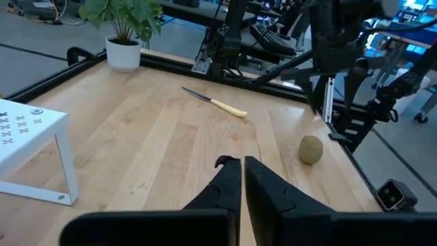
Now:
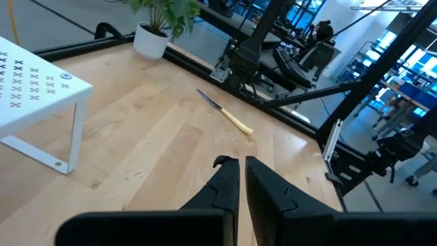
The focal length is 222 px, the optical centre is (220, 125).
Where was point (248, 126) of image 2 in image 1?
[241, 109]
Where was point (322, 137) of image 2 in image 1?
[318, 99]
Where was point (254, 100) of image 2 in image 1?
[241, 82]
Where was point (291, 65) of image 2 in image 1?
[270, 37]
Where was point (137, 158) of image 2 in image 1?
[138, 170]
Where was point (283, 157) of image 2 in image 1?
[283, 130]
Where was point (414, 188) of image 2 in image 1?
[425, 124]
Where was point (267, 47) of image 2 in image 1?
[243, 26]
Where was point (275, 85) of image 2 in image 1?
[262, 61]
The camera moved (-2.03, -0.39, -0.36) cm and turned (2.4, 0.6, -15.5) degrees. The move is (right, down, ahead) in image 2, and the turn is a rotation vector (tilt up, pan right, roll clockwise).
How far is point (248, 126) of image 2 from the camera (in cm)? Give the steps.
Same point in image 1: (241, 109)
Lens distortion: small
Corrected for the turn = (241, 109) rotated by (-2.4, -0.6, 15.5) degrees = (241, 124)
Shift in x = 241 - 248 = -7 px, too small to triangulate
Depth ~ 63.1 cm
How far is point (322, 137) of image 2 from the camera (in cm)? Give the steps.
Same point in image 1: (318, 99)
Lens distortion: small
Corrected for the turn = (318, 99) rotated by (-2.4, -0.6, 15.5) degrees = (317, 135)
Shift in x = 317 - 322 = -5 px, too small to triangulate
Depth ~ 76.6 cm
